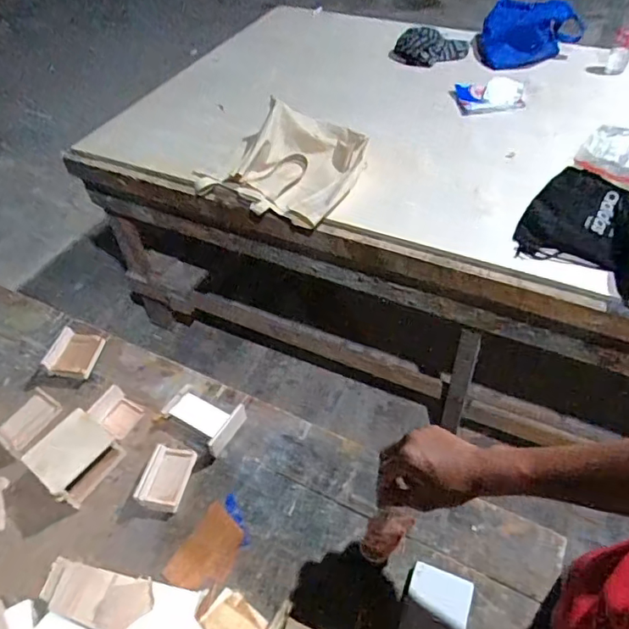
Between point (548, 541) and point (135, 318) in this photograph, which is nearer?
point (548, 541)

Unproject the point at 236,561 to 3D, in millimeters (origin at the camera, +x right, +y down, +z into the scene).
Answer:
(-104, 330, 726)

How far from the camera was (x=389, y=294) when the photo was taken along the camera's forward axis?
1292mm

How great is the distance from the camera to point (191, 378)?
90.5 centimetres

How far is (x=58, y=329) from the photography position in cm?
100.2

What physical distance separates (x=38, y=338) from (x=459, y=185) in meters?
0.997

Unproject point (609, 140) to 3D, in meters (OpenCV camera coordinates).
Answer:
(0.669, -0.396, 1.164)

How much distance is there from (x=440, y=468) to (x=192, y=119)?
4.504 ft

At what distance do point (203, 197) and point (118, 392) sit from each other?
0.617m

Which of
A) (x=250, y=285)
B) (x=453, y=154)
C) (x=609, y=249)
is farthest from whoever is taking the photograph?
(x=250, y=285)

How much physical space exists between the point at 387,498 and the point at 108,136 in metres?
1.331

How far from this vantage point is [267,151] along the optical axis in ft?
4.211

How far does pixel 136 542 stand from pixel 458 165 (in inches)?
43.00

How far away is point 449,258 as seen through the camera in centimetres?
110.3

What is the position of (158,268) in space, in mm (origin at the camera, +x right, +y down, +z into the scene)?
(-569, -170, 1919)

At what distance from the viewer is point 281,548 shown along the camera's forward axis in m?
0.734

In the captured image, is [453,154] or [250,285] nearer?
[453,154]

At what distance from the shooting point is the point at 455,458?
1.879ft

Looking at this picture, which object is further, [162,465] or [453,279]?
[453,279]

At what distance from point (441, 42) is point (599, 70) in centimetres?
55.9

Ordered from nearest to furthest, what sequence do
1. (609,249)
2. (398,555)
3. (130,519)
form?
(398,555)
(130,519)
(609,249)

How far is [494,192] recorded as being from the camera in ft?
4.273

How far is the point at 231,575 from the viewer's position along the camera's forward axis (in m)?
0.715
